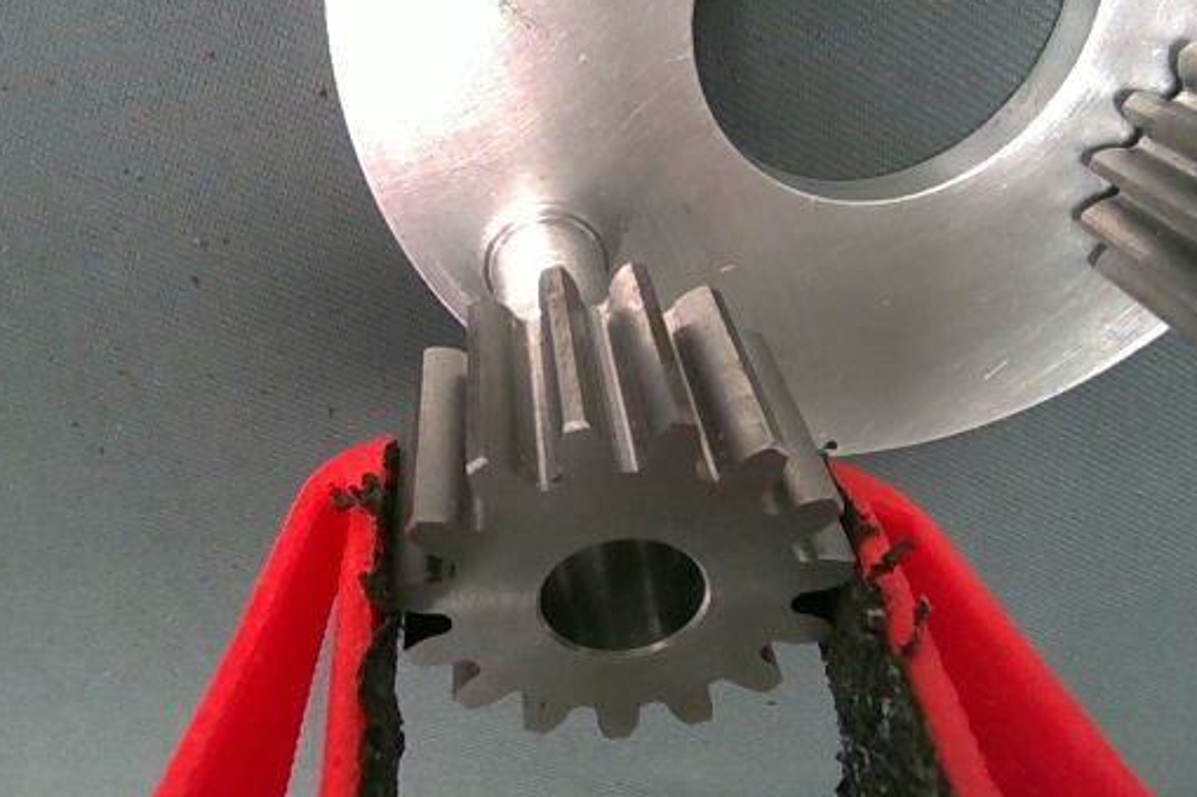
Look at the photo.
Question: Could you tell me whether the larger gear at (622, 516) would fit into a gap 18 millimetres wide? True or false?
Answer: False

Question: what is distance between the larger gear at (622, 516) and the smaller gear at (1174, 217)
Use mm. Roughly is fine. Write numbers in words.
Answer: Eighty-five millimetres

